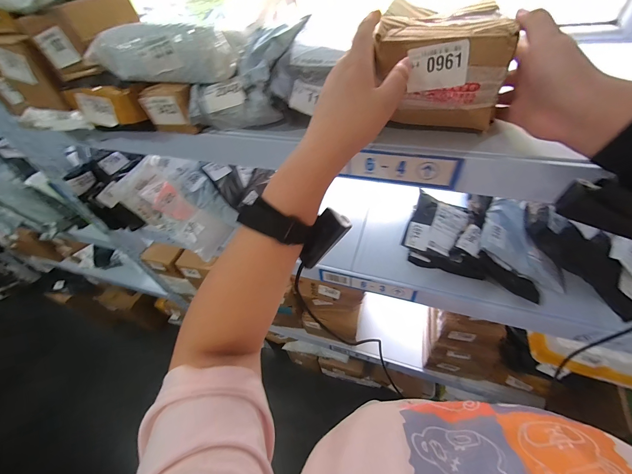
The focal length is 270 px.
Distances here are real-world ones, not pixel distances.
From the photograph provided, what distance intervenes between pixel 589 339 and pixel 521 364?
251 millimetres

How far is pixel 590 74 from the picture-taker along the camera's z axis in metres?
0.215

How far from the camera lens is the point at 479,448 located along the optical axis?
8.57 inches

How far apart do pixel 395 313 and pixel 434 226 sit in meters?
0.530

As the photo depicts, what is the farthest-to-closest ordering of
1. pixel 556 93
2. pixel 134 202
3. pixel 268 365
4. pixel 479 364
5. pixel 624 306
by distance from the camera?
pixel 268 365
pixel 479 364
pixel 134 202
pixel 624 306
pixel 556 93

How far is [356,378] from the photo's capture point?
130.6 centimetres

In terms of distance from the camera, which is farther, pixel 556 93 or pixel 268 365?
pixel 268 365

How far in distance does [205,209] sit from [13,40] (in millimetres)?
375

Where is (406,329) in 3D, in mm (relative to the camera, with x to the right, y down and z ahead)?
(324, 332, 958)

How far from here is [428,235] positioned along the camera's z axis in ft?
1.797

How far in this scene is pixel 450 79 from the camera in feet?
0.917

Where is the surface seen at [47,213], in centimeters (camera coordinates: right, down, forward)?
(-91.7, -8.2, 91.3)

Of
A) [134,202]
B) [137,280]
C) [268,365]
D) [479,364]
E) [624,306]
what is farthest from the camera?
[268,365]

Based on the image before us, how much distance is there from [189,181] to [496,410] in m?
0.657

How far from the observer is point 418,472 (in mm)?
198

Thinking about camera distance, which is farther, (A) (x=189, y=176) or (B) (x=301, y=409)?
(B) (x=301, y=409)

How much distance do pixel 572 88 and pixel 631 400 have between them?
0.759 meters

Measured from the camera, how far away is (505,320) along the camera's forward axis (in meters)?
0.515

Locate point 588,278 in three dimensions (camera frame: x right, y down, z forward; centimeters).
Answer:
(50.1, 7.6, 49.1)

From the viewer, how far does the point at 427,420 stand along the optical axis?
9.87 inches

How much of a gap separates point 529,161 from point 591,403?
73.2cm

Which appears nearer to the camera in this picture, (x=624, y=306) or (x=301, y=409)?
(x=624, y=306)

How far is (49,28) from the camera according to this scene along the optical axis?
0.364m
